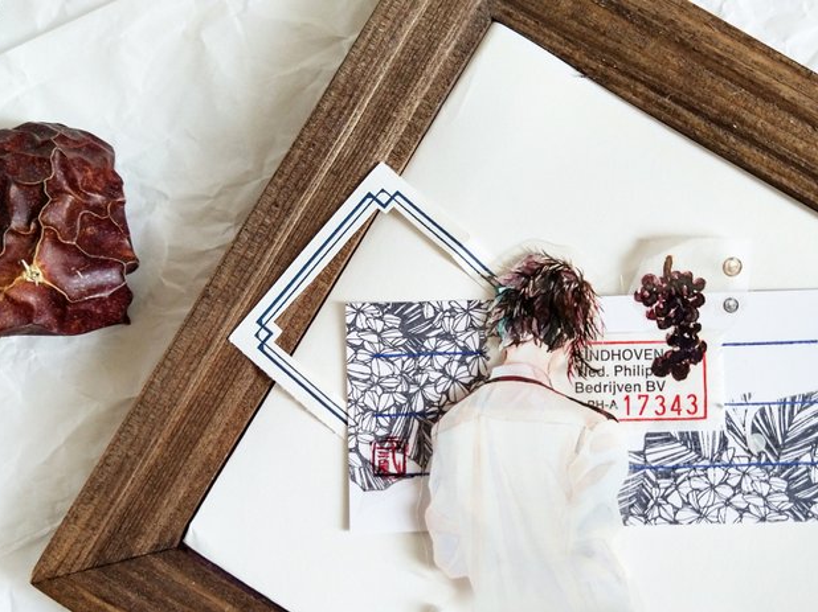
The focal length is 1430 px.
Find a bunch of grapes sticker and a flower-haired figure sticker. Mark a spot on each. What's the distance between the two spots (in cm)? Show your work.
Bunch of grapes sticker: at (677, 316), depth ≈ 26.1 cm
Flower-haired figure sticker: at (532, 479), depth ≈ 25.9 cm
Offset across the image ≈ 4.0 cm
Depth offset = 26.1 - 25.9 = 0.2 cm
Total distance = sqrt(offset across the image^2 + depth offset^2) = sqrt(4.0^2 + 0.2^2) = 4.0 cm
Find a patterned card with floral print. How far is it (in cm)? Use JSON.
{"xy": [659, 460], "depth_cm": 26.3}
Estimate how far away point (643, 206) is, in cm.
26.2
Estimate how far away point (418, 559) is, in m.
0.27
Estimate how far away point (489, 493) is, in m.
0.26
